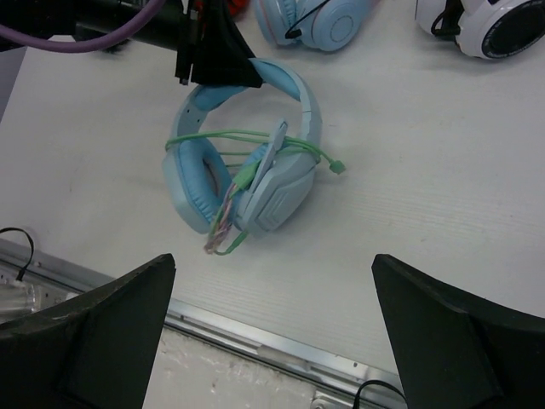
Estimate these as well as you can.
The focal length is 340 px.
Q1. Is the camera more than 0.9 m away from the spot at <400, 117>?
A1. no

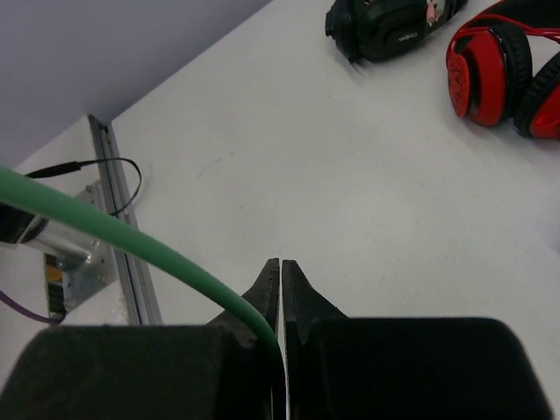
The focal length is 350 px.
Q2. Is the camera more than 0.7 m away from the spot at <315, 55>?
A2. no

